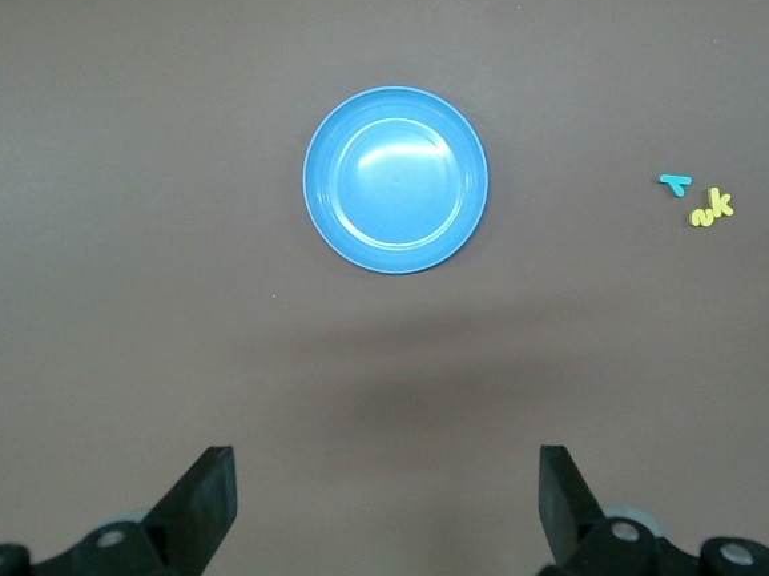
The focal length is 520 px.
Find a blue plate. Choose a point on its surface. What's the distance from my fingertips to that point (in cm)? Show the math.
Where the fingertips would meet: pixel (389, 457), depth ≈ 16.4 cm
Blue plate: pixel (395, 176), depth ≈ 56.5 cm
Ahead = object depth − fingertip depth = 56.5 − 16.4 = 40.1 cm
Right of the fingertips ≈ -1.8 cm
Down from the fingertips ≈ -15.7 cm
Distance = √(ahead² + right² + down²) = √(40.1² + (-1.8)² + (-15.7)²) = 43.1 cm
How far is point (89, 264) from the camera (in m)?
0.59
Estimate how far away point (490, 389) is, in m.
0.60
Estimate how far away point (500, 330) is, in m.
0.59
